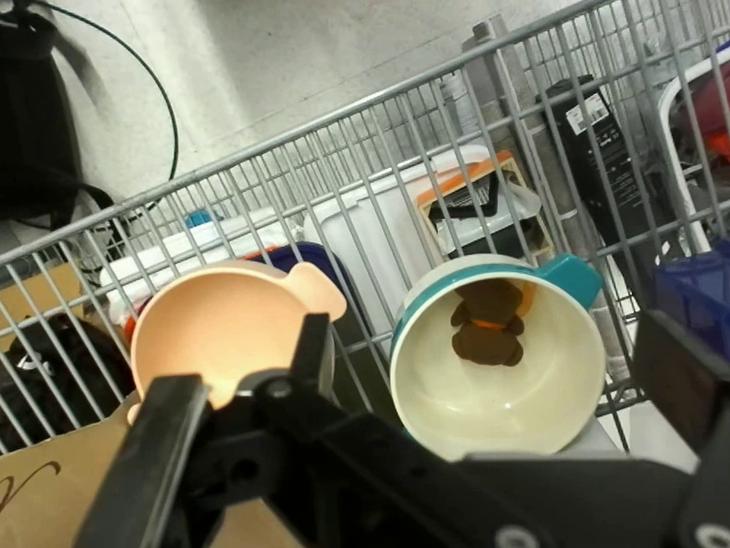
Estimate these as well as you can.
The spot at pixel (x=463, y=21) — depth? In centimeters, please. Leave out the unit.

98.2

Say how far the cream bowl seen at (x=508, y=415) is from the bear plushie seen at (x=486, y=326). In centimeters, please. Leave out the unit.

6.5

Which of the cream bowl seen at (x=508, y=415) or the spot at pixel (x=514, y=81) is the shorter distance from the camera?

cream bowl seen at (x=508, y=415)

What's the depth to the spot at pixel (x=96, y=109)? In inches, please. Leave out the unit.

41.2

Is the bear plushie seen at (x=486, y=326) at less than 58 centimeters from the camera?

Yes

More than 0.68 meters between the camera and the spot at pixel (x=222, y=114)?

Yes

